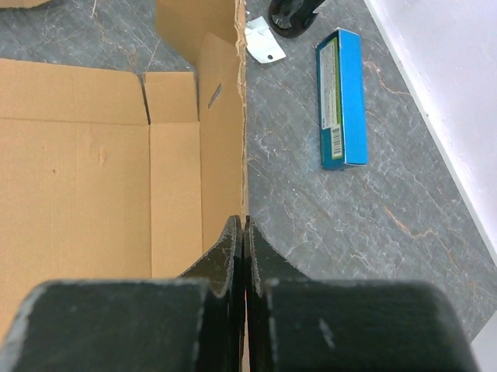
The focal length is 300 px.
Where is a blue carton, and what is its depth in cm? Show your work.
Position in the image: (340, 89)
Edge pixels: (338, 29), (344, 167)
Apparent span = √((344 − 338)² + (167 − 29)²) = 138 px
Physical span ≈ 19.1 cm
Depth = focal length × physical span ÷ apparent span = 300 × 19.1 ÷ 138 = 41.5 cm
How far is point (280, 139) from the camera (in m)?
0.422
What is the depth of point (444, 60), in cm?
48.5
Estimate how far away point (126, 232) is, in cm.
32.4
